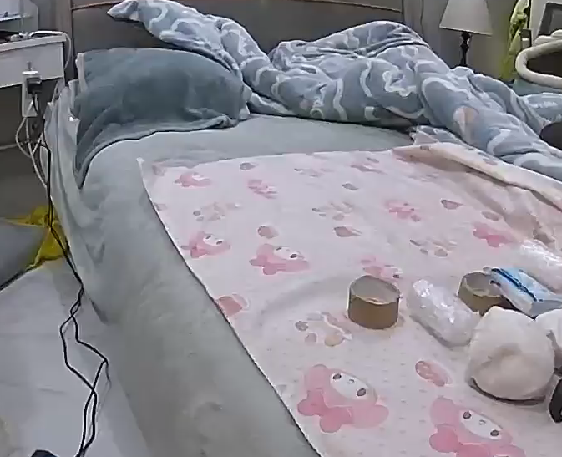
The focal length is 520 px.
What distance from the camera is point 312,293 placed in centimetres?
44.9

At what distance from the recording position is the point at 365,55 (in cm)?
184.7

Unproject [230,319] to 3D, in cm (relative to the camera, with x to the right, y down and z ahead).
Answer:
(-4.2, 7.6, 42.8)

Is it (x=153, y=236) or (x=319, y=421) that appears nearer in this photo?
(x=319, y=421)

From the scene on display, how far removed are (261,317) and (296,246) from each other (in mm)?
127

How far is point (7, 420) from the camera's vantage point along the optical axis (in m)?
0.838

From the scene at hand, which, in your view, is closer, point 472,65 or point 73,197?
point 73,197

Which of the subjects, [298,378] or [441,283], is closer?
[298,378]

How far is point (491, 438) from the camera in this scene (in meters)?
0.279

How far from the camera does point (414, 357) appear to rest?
0.360 metres

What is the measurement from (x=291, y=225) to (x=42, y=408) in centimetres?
66.0

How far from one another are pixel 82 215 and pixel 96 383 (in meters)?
0.356

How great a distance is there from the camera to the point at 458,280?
0.481 m

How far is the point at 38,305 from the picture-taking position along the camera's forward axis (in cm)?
122.6

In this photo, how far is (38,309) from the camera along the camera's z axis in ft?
3.963

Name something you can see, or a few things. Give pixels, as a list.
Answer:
- black cable (79, 363)

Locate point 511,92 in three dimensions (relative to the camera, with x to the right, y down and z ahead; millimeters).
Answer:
(535, -336, 1096)

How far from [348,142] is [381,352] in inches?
27.94
